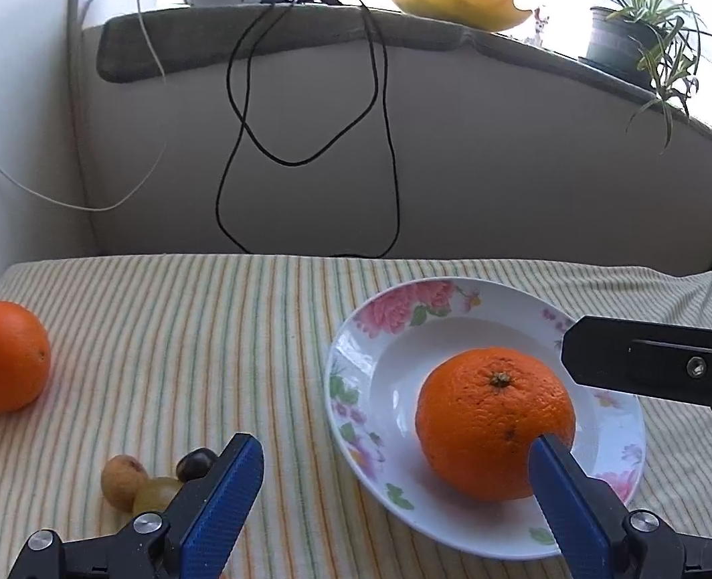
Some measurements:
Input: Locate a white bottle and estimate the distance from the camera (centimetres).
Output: This photo doesn't show any white bottle.
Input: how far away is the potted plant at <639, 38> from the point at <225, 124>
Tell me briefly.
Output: Just about 55.5 centimeters.
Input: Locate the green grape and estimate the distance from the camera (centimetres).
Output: <156, 494>, 14.0 centimeters
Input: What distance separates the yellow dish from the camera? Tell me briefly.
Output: Around 39.9 centimeters.
